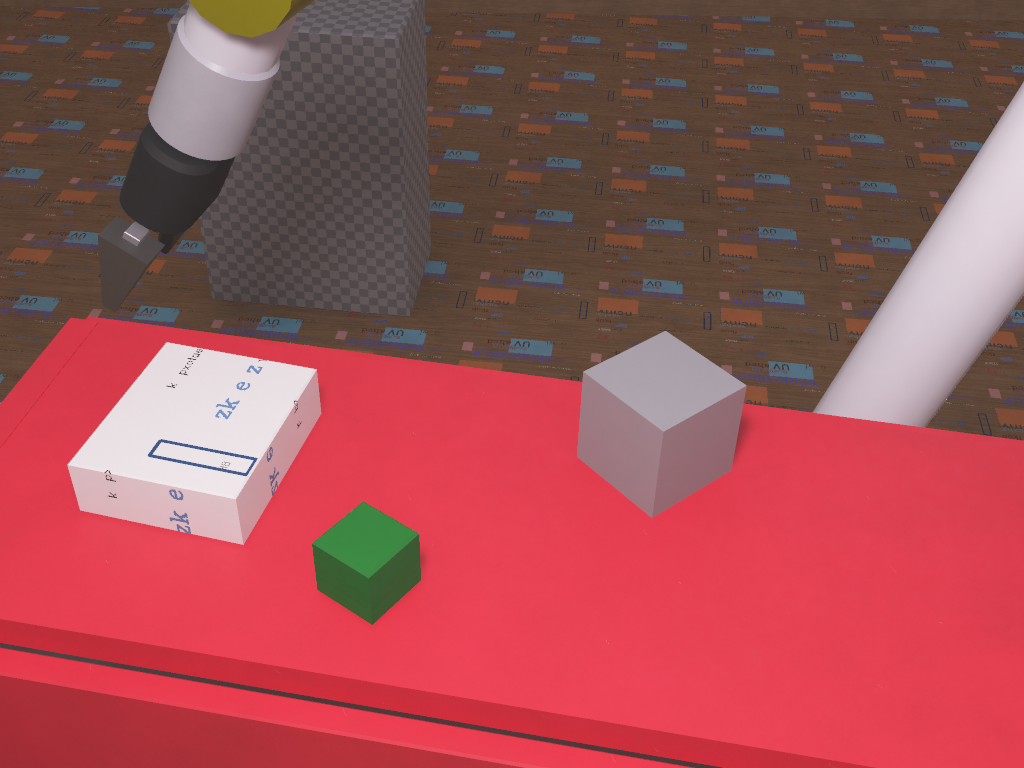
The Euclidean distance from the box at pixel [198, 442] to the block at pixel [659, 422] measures 0.6 feet.
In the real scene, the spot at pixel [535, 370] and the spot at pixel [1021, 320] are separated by 3.4 feet, point to point.
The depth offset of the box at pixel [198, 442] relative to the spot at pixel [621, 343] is -6.3 feet.
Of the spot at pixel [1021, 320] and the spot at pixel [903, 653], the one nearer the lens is the spot at pixel [903, 653].
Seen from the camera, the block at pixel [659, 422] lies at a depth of 1.6 feet.
